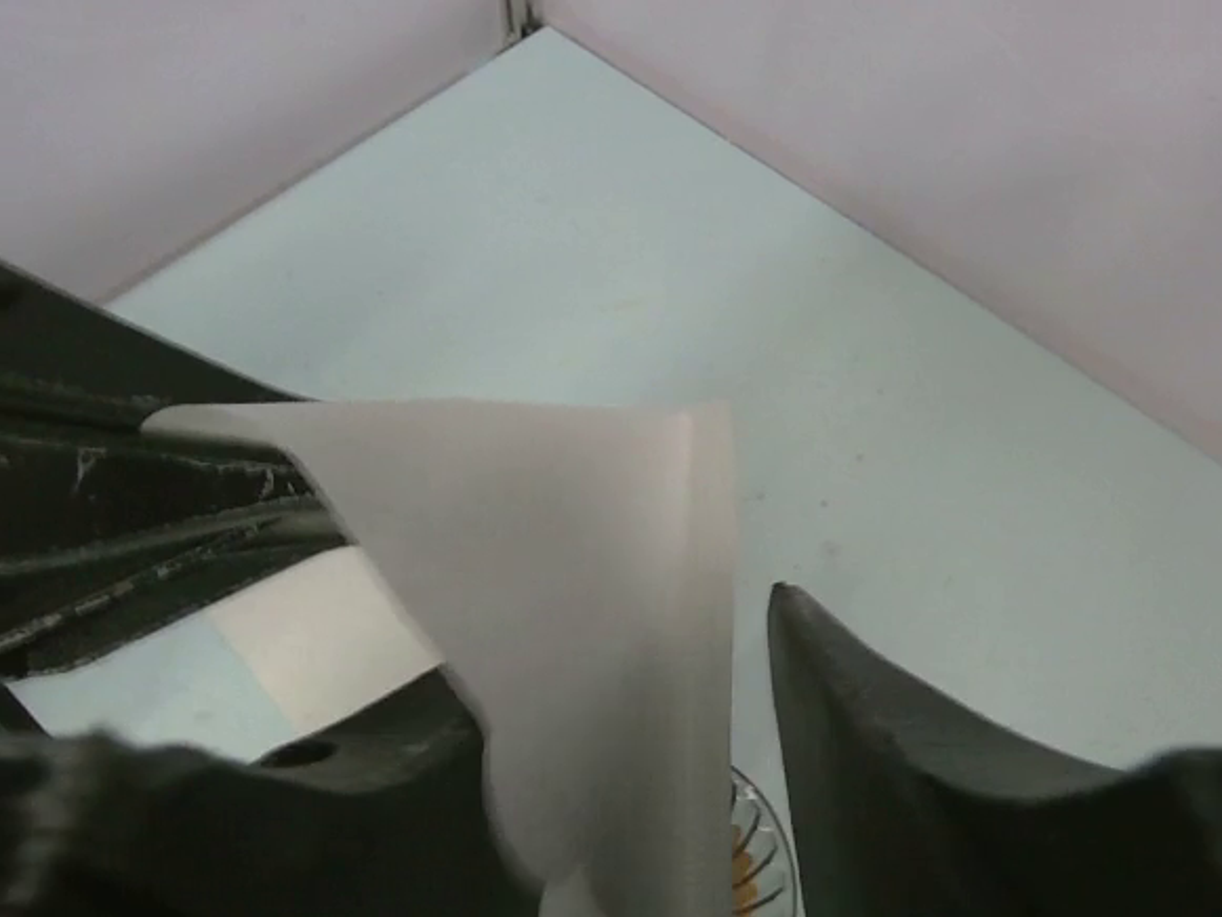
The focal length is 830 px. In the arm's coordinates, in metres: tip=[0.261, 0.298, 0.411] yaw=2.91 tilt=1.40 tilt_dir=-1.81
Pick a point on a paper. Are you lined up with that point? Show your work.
Paper: at (489, 514)
Where the gripper would land if lowered vertically: (644, 857)
Offset right in the picture ~ -0.028 m
Offset up in the picture ~ 0.002 m
Picture right, in the arm's axes = (cos(yaw), sin(yaw)) = (cos(2.91), sin(2.91)) = (-0.973, 0.230)
Picture up, in the arm's axes = (-sin(yaw), cos(yaw)) = (-0.230, -0.973)
Move = offset right * picture right + offset up * picture up = -0.028 * (-0.973, 0.230) + 0.002 * (-0.230, -0.973) = (0.027, -0.008) m
Target = tip + move = (0.261, 0.298) + (0.027, -0.008) = (0.288, 0.290) m
Length of the move = sqrt(0.027**2 + (-0.008)**2) = 0.028 m
Lined up (within 0.02 m)? 0.028 >= 0.02, so no
